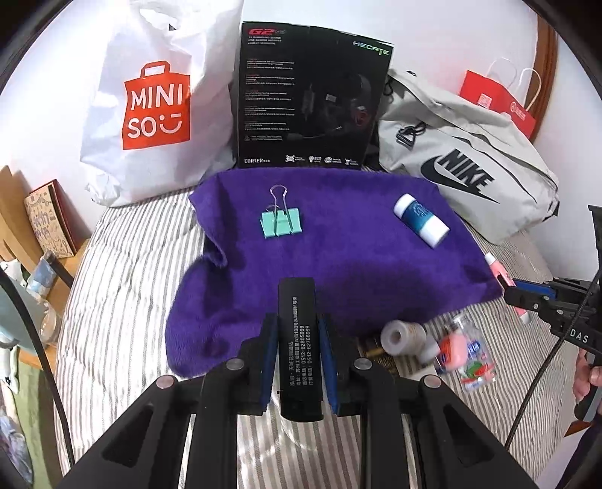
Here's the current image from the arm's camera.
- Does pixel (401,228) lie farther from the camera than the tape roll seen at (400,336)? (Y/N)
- Y
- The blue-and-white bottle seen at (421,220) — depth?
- Roughly 260mm from the viewpoint.
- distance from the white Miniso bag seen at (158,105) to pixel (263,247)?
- Straight line: 201mm.
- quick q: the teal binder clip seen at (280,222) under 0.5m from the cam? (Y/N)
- Y
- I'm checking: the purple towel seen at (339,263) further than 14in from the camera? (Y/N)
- N
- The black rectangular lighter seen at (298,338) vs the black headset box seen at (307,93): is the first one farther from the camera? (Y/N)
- N
